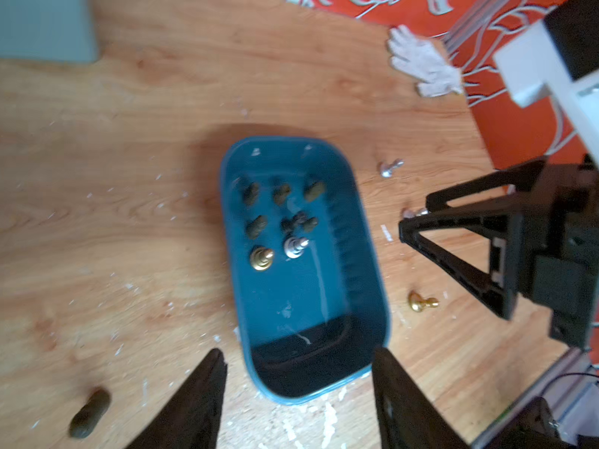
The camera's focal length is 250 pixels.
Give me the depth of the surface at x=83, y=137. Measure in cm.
approximately 25.2 cm

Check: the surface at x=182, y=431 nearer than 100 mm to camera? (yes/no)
yes

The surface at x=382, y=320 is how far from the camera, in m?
approximately 0.286 m

